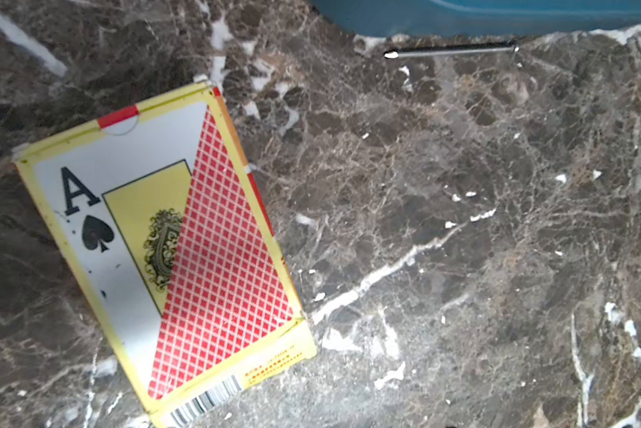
Lengthwise, the playing-card box at (142, 185) comes in at around 10 centimetres.
The playing-card box at (142, 185) sits 13 centimetres from the camera.
